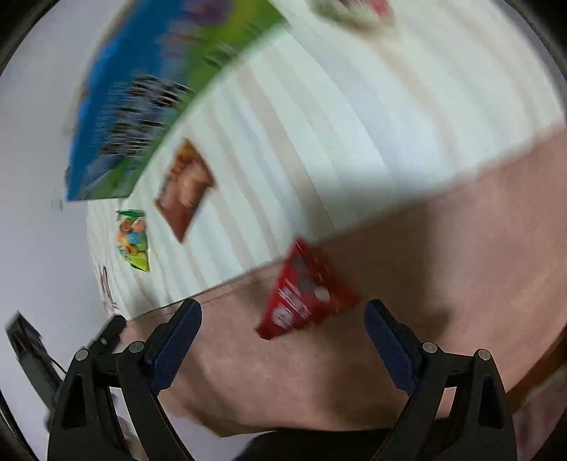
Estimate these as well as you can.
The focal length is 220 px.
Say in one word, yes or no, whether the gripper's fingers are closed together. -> No
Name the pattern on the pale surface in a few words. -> Faint parallel stripes
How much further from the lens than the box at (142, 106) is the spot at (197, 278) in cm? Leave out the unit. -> 7.5
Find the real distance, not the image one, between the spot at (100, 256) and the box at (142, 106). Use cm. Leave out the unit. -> 42.4
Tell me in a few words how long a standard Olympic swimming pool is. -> 50 metres
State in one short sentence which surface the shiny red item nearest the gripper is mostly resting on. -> The shiny red item is mostly resting on the brown surface.
